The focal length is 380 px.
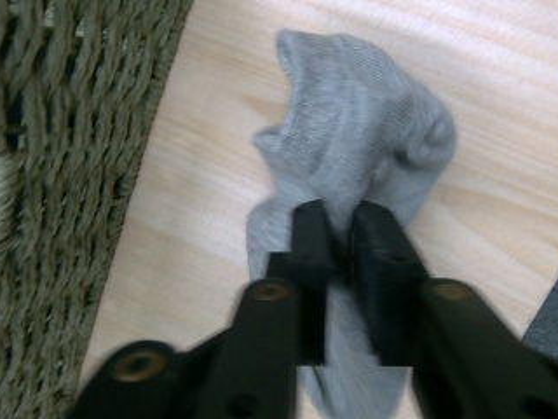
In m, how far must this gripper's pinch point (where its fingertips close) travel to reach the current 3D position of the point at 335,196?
0.013

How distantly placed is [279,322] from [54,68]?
0.309 feet

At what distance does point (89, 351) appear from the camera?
0.203 meters

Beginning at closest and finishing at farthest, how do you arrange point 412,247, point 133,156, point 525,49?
point 412,247, point 525,49, point 133,156

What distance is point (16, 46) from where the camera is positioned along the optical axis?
0.095m

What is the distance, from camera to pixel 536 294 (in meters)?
0.149

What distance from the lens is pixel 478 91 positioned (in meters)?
0.138

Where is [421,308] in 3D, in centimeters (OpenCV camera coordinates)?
(2.7, 1.8, 6.9)

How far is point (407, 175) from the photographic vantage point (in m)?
0.135

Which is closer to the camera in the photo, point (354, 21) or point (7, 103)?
point (7, 103)

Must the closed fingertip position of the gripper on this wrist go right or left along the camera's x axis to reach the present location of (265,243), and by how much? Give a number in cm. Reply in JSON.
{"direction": "left", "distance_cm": 2.2}

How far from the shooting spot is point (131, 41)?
131 mm

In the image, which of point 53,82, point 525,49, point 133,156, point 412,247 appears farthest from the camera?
point 133,156

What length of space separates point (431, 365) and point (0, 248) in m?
0.120

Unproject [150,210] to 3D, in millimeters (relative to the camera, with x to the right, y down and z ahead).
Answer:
(-58, 0, 178)

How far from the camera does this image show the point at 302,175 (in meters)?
0.128

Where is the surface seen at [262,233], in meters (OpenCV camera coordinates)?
(-0.007, 0.010, 0.156)

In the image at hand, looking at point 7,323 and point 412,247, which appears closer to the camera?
point 412,247

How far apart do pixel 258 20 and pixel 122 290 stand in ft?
0.458

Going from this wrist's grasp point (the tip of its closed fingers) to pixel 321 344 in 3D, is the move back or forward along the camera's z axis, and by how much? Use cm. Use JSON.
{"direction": "back", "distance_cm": 3.3}

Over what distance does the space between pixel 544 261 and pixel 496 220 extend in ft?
0.085

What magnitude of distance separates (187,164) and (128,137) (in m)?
0.027

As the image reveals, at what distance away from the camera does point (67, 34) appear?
106 millimetres

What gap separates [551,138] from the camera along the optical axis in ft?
0.446

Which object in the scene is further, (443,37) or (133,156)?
(133,156)

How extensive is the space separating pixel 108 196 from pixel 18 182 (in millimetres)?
49

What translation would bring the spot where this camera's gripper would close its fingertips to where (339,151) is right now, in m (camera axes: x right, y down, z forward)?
(0.002, -0.024, 0.002)
